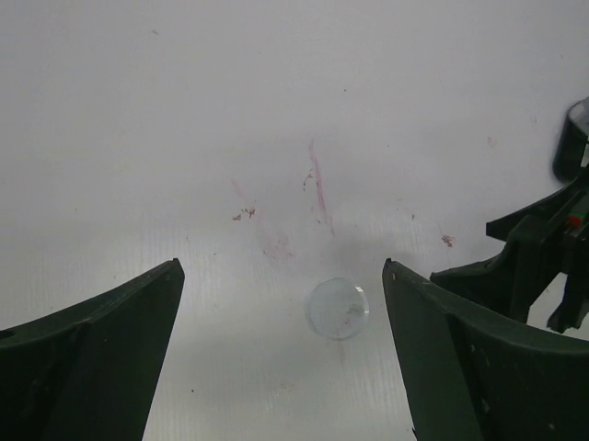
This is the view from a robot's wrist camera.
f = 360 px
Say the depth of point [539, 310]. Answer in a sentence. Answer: I'd estimate 0.416 m.
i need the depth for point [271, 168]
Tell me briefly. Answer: About 0.393 m from the camera.
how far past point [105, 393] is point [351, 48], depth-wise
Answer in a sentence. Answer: Point [351, 48] is 0.356 m farther back.
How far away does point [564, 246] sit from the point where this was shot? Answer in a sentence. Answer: That's 0.201 m.
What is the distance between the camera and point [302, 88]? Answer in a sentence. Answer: It's roughly 0.422 m from the lens.
